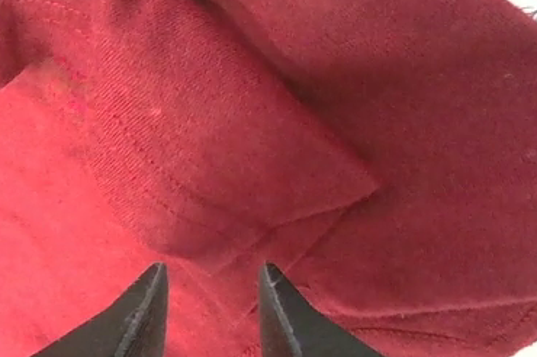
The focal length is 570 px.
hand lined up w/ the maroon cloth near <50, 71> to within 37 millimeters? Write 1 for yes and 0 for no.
0
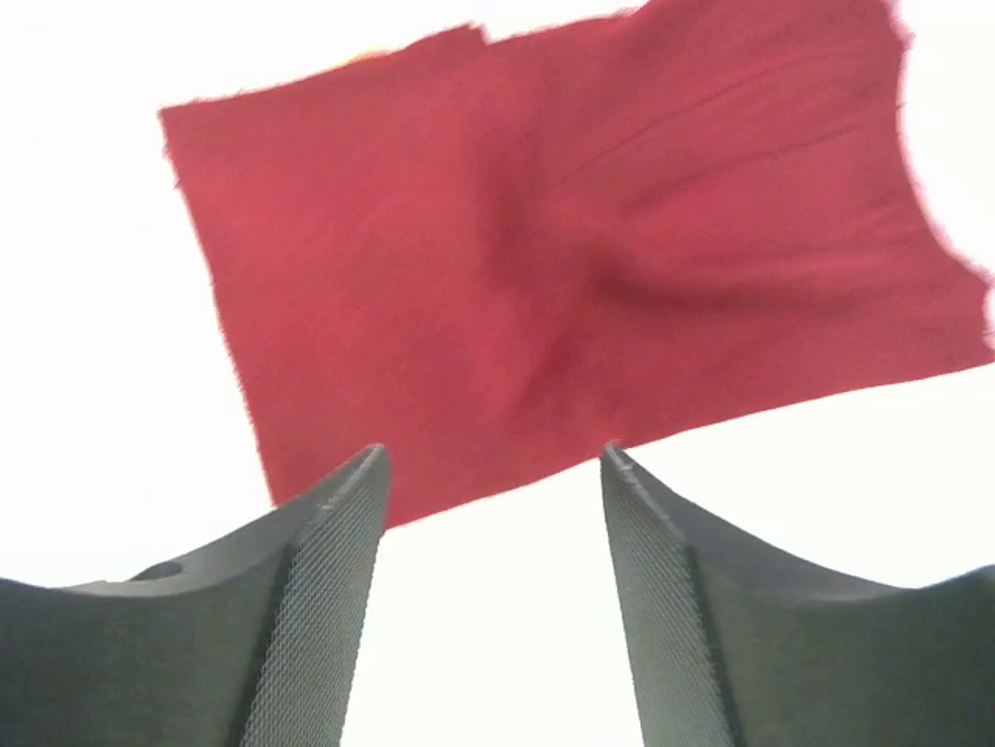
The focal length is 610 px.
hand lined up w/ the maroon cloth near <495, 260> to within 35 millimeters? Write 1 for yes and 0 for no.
0
